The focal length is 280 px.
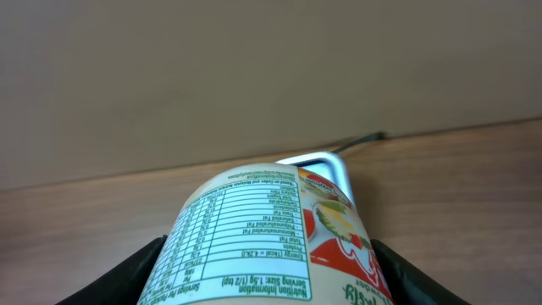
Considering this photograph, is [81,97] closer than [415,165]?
Yes

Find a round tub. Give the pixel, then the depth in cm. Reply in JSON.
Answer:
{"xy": [255, 229], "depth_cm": 6.4}

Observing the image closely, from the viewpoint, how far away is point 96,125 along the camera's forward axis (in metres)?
0.345

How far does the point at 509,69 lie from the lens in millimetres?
281

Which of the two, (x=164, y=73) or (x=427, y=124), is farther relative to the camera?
(x=427, y=124)

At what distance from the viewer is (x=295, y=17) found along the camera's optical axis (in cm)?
23.0

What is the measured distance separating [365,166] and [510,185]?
0.169 metres

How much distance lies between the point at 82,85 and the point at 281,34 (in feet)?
0.707

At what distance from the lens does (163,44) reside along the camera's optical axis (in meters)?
0.249

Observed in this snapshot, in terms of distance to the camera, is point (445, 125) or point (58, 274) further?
point (58, 274)

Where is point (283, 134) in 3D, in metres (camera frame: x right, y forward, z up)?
(0.020, 0.367, 0.023)

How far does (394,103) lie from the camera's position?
12.66 inches

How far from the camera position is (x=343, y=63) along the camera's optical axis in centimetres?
27.0

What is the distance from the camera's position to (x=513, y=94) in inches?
12.24

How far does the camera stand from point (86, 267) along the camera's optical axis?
397 millimetres

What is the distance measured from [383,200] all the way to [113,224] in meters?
0.403

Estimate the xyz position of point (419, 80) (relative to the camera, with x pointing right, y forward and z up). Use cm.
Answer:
(16.1, 29.0, 7.6)

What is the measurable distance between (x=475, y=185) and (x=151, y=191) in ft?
1.518
